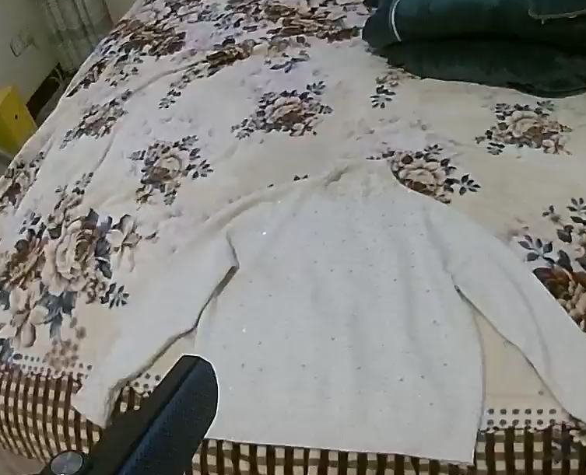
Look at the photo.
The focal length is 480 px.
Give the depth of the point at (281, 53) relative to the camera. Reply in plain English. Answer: Relative to the camera, the point at (281, 53) sits at a depth of 127.3 centimeters.
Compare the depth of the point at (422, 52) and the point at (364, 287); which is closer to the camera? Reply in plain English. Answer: Between the point at (364, 287) and the point at (422, 52), the nearer to the camera turns out to be the point at (364, 287).
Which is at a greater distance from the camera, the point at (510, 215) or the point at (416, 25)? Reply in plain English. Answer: Checking the point at (510, 215) against the point at (416, 25), the farther from the camera turns out to be the point at (416, 25).
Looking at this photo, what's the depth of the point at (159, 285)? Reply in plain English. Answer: From the lens, the point at (159, 285) is about 88.8 centimeters away.
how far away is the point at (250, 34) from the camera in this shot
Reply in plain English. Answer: Looking through the camera, the point at (250, 34) is about 135.9 centimeters away.
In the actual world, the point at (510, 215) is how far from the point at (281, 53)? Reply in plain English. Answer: Straight-line distance, the point at (510, 215) to the point at (281, 53): 78.8 centimeters.
